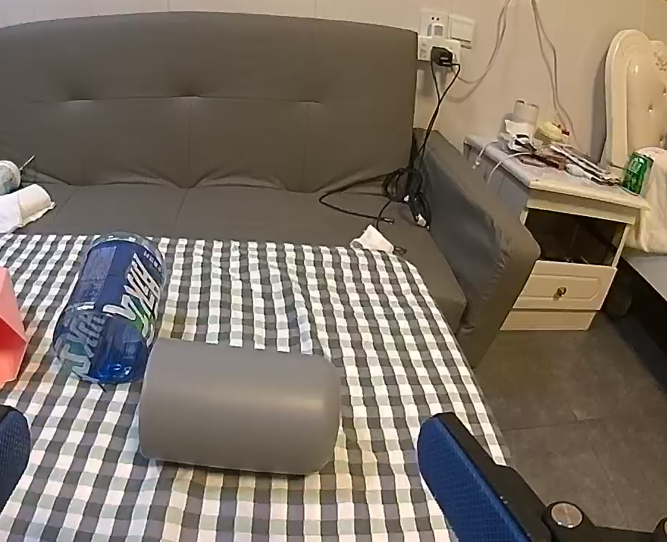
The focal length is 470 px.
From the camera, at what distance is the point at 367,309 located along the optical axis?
0.419 m

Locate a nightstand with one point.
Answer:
(574,223)

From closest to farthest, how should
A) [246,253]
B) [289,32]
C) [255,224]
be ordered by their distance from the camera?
[246,253] < [255,224] < [289,32]

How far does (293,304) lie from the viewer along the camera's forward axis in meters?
0.395

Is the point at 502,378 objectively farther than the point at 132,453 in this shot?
Yes

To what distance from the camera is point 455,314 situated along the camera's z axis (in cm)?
90.4

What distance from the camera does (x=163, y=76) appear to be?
1.034 metres

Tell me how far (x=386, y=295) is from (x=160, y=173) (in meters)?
0.868

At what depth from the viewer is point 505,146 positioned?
4.095ft

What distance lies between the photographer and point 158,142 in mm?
1086

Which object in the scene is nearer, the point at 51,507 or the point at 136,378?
the point at 51,507

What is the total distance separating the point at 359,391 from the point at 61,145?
3.576 ft

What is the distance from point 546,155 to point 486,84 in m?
0.280

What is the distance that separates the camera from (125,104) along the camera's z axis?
3.402 feet

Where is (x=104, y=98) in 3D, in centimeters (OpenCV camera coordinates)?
(-55.8, -44.7, 102.2)

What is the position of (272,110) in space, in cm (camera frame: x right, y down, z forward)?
(-14.0, -39.9, 111.0)

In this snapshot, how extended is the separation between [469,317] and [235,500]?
2.458 feet

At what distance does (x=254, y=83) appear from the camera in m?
1.082
